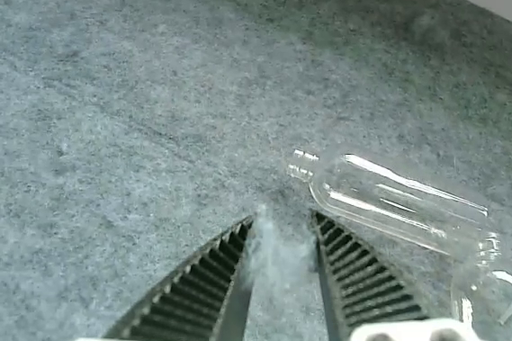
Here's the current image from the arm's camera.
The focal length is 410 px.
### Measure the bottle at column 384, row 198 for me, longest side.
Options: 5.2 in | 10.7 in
5.2 in

